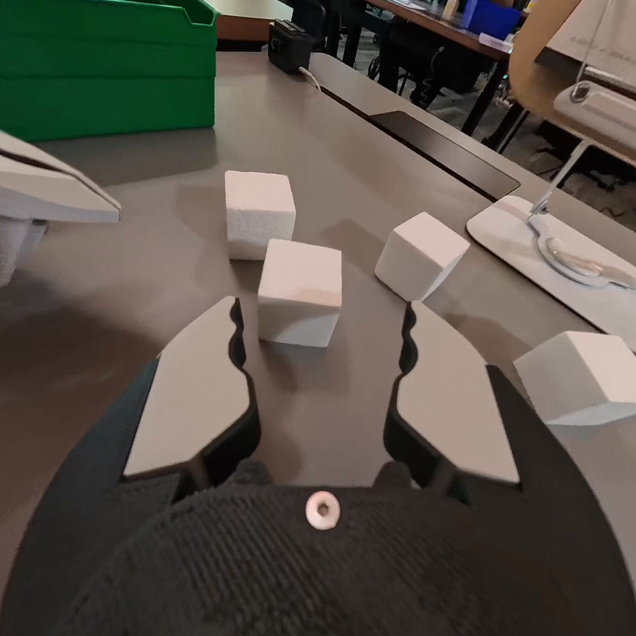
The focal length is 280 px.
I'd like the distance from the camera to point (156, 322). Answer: about 190 millimeters
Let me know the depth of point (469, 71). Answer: about 1383 millimeters
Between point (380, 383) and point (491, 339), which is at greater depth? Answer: point (491, 339)
